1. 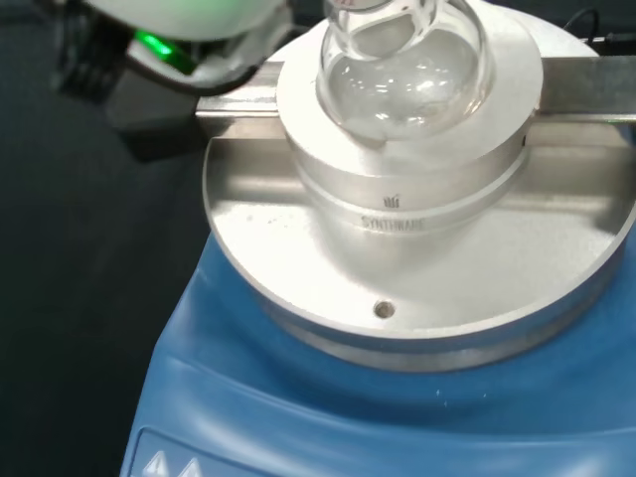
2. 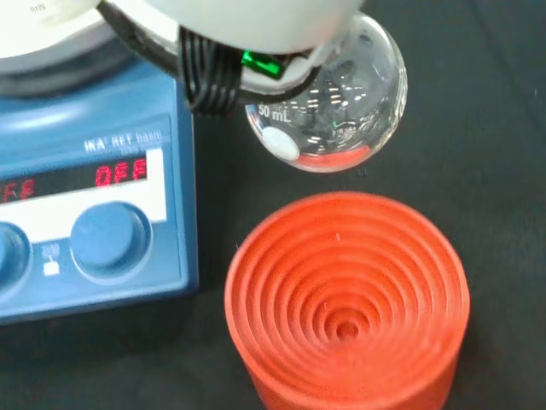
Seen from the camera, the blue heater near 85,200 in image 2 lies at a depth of 26.5 centimetres.
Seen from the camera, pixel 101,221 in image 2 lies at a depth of 24.6 centimetres.
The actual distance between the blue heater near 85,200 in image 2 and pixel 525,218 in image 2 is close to 21.7 centimetres.
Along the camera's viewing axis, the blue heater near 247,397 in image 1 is 20.1 centimetres out.
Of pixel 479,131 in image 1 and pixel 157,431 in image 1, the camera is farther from pixel 157,431 in image 1.
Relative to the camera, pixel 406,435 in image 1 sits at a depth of 18.5 centimetres.
